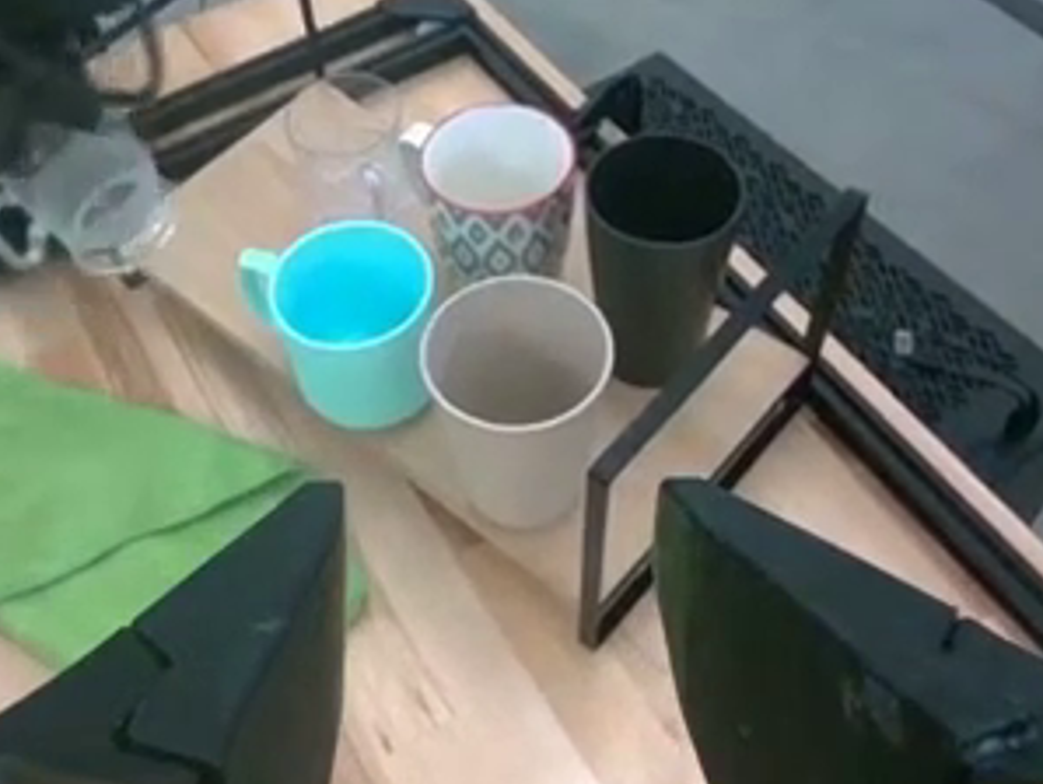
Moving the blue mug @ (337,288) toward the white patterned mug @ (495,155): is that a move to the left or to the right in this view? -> right
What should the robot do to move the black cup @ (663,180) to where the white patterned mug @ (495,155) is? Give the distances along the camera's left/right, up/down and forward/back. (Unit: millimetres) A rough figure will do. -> 84 mm left, 18 mm up and 35 mm forward
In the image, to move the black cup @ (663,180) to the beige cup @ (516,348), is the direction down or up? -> down
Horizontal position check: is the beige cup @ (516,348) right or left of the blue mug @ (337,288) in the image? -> right
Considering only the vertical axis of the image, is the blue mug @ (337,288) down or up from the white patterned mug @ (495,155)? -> down
